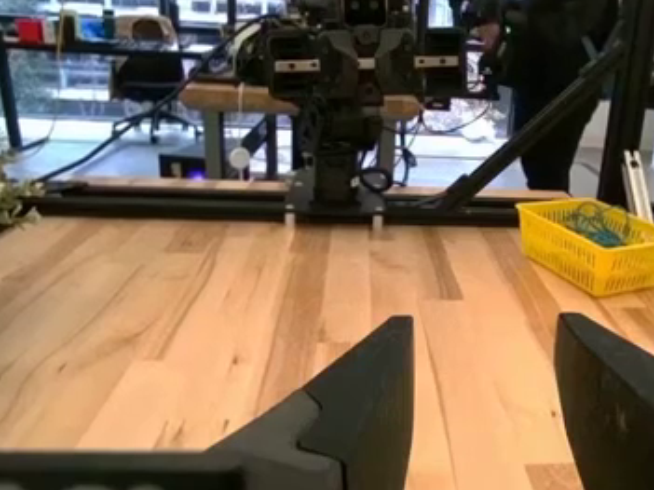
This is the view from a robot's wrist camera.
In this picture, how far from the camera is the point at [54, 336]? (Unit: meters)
Maybe 0.511 meters.
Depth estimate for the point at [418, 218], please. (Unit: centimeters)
Maybe 76.8 centimeters.
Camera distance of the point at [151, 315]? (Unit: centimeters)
The depth is 53.9 centimeters.
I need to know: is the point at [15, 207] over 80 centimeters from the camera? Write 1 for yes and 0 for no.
0
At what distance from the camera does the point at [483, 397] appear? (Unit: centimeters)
Close to 41.4 centimeters.
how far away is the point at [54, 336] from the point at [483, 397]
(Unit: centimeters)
~33.3 centimeters
